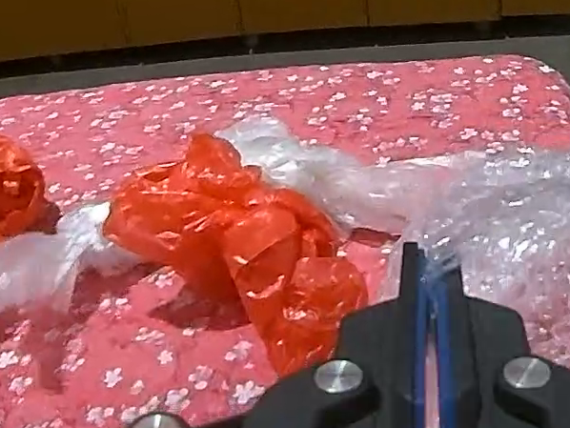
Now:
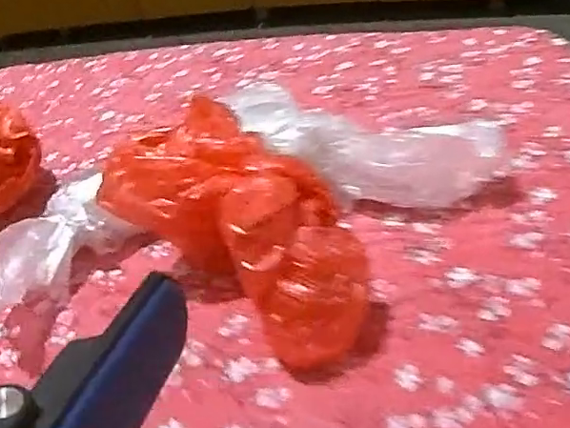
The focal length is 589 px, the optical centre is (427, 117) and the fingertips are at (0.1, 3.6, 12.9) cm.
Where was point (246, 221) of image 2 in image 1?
[249, 252]
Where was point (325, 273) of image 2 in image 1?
[325, 300]
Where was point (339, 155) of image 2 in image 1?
[336, 187]
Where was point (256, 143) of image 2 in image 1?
[256, 177]
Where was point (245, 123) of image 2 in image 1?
[244, 157]
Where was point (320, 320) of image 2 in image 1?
[322, 346]
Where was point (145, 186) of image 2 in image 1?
[151, 220]
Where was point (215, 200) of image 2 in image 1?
[219, 233]
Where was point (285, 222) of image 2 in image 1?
[286, 253]
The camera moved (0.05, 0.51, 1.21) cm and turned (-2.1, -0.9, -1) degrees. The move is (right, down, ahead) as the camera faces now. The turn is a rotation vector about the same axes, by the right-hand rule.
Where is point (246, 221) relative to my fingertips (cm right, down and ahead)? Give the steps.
Match in image 1: (249, 252)
Lens distortion: small
Without the rotation = (249, 252) rotated by (2.1, 0.9, 1) degrees = (258, 226)
Disparity in x = 258 − 246 = 12 px
Pixels from centre = 258 − 427 = -169 px
Depth = (focal length × move right − pixels from centre × move ahead) / disparity = (589 × 0.05 − (-169) × 1.21) / 12 = (29.45 − (-204.49)) / 12 = 233.94 / 12 = 19.5 cm
Right of the camera ≈ -6.3 cm
Down from the camera ≈ 3.6 cm
Offset = (right, down, depth) − fingertips = (-6.3, 3.6, 19.5) − (0.1, 3.6, 12.9) = (-6.4, 0.0, 6.6) cm
Is that point where the fingertips would close? no
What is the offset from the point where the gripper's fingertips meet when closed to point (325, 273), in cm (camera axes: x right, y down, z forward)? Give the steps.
Match in image 1: (325, 300)
Lens distortion: small
Without the rotation = (325, 300) rotated by (2.1, 0.9, 1) degrees = (333, 274)
Disparity in x = 333 − 325 = 8 px, too small to triangulate
Depth by eye ≈ 20.8 cm
Right of the camera ≈ -3.8 cm
Down from the camera ≈ 5.7 cm
Offset = (right, down, depth) − fingertips = (-3.8, 5.7, 20.8) − (0.1, 3.6, 12.9) = (-3.9, 2.1, 7.9) cm
Is that point where the fingertips would close? no
